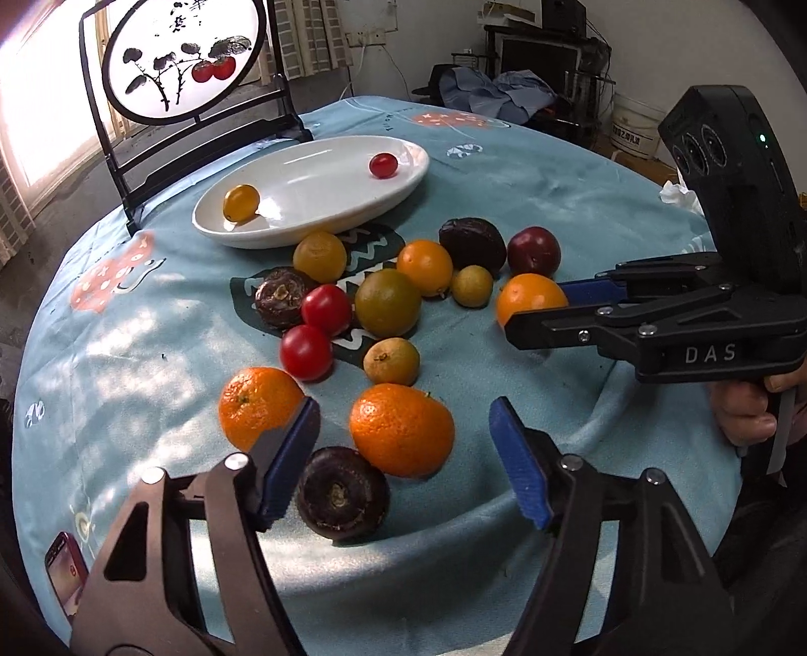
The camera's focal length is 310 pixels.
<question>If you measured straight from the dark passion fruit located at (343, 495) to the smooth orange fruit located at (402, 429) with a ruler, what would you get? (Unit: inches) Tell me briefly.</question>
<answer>1.5 inches or so.</answer>
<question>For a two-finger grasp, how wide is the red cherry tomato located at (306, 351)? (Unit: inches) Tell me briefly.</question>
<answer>roughly 1.1 inches</answer>
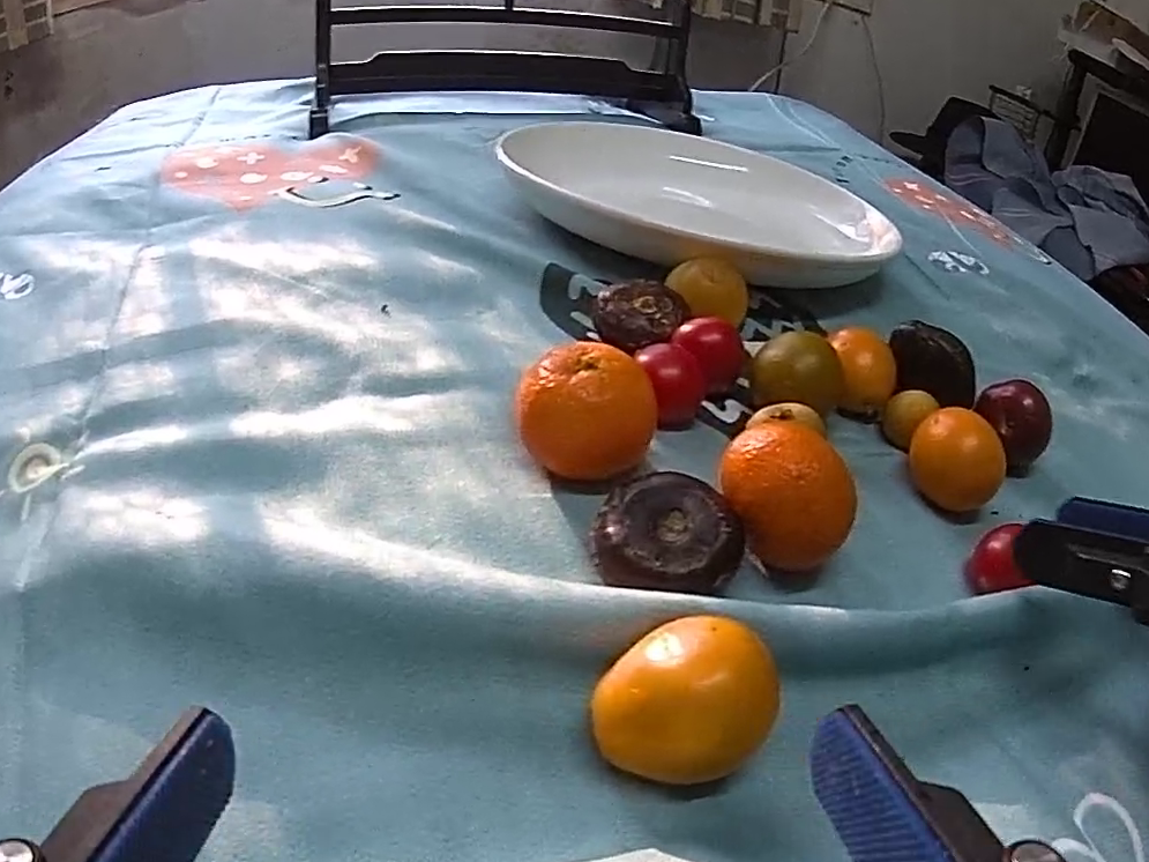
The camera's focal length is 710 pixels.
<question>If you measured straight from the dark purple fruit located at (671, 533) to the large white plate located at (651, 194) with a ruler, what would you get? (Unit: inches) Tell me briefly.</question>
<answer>13.2 inches or so.</answer>
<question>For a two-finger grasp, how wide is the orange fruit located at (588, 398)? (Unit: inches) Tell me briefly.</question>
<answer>roughly 1.8 inches</answer>
